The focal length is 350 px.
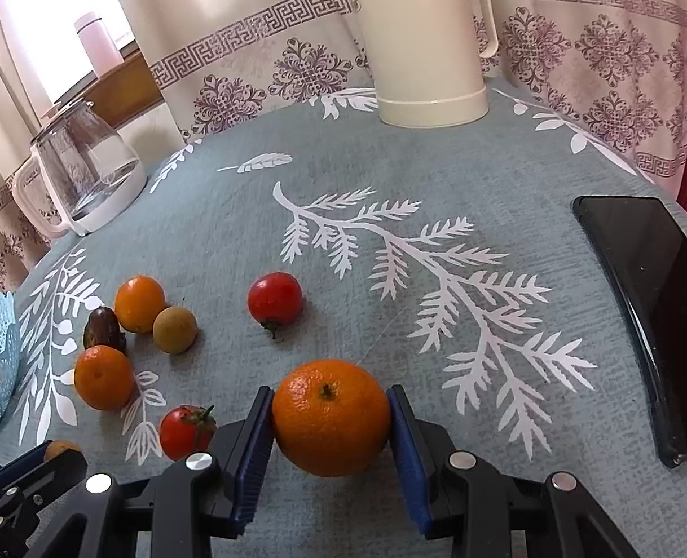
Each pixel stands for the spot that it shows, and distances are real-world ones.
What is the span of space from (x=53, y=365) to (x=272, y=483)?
24.6 cm

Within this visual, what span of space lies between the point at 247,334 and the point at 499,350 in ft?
0.422

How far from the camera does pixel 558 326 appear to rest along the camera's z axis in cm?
13.6

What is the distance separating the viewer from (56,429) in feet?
0.545

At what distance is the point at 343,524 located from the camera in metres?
0.102

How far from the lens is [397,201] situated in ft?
0.759

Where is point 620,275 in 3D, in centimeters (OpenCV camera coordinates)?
(14.0, -0.5, 13.4)

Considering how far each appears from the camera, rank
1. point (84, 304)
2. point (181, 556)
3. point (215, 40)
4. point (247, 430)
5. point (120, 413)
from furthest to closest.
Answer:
point (215, 40), point (84, 304), point (120, 413), point (247, 430), point (181, 556)

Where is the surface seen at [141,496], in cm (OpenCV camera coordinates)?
(-4.7, 5.0, 5.9)

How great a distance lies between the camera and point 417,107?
1.029 feet

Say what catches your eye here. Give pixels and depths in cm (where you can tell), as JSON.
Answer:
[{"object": "black smartphone", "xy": [673, 318]}, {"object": "mandarin orange", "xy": [330, 416], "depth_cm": 9.4}]

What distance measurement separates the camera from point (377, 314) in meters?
0.168

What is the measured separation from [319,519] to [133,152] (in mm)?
568

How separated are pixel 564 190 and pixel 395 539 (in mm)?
227

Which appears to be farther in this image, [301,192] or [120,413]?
[301,192]

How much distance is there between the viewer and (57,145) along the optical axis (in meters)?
0.346

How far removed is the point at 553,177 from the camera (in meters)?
0.210

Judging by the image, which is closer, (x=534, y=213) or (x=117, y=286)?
(x=534, y=213)
